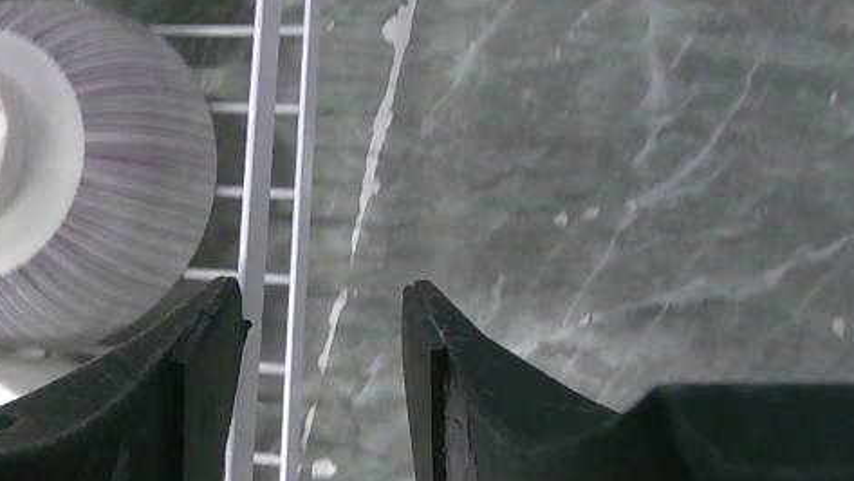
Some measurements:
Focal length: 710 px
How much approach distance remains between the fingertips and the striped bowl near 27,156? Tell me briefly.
4.2 cm more.
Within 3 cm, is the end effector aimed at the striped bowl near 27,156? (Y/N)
N
